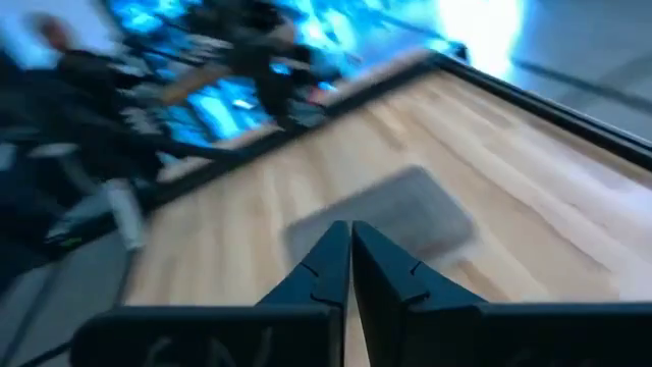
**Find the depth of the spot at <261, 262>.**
Estimated at 0.498 meters.

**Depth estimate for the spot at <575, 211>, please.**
It's about 0.373 meters away.

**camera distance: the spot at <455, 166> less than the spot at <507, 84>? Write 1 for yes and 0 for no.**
1

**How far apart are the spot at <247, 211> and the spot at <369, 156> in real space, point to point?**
About 0.244 meters apart.

